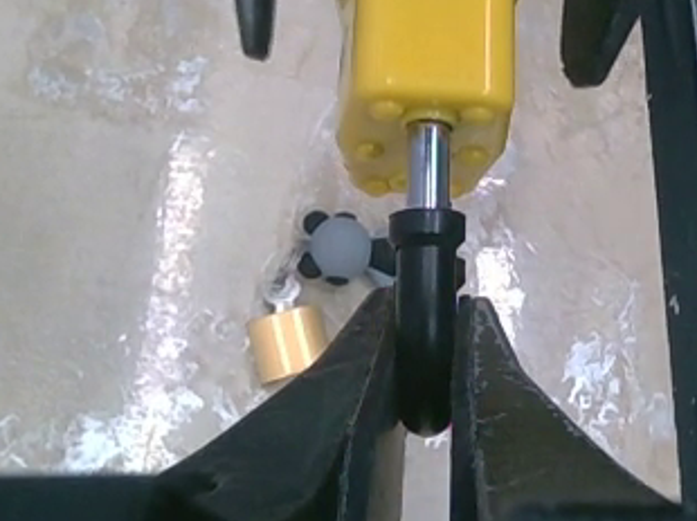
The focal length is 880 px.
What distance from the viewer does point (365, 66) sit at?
11.6 centimetres

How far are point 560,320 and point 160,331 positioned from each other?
0.558 ft

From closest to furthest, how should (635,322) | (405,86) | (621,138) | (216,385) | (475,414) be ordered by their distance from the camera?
(475,414) → (405,86) → (216,385) → (635,322) → (621,138)

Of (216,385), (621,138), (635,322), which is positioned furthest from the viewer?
(621,138)

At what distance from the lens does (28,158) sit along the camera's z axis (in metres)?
0.389

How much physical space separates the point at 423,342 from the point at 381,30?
0.042 metres

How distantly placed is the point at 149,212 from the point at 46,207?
41mm

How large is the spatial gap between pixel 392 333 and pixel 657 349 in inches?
11.52

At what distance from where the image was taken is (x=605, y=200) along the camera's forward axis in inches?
16.06

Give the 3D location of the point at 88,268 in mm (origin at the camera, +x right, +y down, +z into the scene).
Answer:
(-104, 2, 377)

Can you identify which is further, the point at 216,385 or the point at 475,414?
the point at 216,385

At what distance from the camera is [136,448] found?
1.173 ft

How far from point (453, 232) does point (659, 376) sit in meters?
0.298

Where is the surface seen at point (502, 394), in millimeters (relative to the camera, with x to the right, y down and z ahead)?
(17, 15, 99)

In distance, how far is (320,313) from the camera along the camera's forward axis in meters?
0.372

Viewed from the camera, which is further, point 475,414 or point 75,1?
point 75,1

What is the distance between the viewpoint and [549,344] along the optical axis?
38.4 cm

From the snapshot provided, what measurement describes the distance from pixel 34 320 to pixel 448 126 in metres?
0.286

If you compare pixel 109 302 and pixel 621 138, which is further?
pixel 621 138

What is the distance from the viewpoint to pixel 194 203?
0.390 metres

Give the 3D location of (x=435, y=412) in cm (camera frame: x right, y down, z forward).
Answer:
(1.2, 2.0, 12.0)

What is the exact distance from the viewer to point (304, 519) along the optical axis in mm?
70

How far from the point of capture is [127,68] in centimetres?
40.6
